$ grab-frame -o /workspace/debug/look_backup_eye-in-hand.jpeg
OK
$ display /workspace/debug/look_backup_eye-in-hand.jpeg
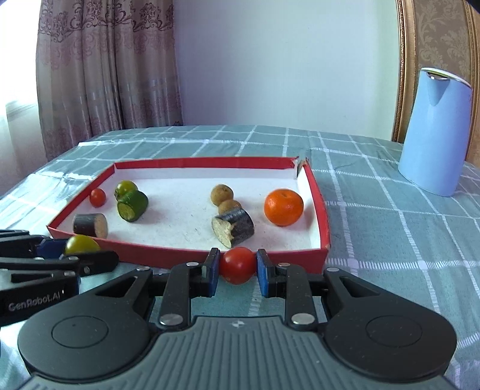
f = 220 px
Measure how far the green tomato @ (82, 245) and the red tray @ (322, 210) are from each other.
226 mm.
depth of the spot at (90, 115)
832 mm.
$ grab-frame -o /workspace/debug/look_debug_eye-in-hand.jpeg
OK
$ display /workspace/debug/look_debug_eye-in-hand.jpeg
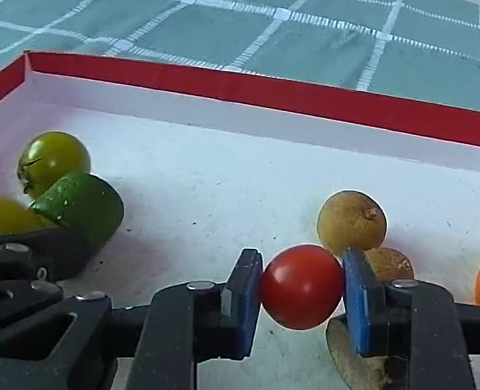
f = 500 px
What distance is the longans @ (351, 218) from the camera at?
199 mm.
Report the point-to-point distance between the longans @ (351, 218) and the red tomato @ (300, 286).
79 mm.
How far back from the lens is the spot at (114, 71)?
279 mm.
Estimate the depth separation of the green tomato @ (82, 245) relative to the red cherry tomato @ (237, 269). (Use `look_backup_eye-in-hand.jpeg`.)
22 mm.
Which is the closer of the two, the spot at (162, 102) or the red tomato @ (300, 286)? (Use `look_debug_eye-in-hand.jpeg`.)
The red tomato @ (300, 286).
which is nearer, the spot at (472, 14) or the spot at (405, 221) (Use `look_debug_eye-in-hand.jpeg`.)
The spot at (405, 221).
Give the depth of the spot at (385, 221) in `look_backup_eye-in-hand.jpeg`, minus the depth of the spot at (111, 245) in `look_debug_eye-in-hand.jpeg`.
33 mm.
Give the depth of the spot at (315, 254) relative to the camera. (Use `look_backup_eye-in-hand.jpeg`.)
174 mm.
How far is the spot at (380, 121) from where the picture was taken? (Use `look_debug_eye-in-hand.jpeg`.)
251 mm.
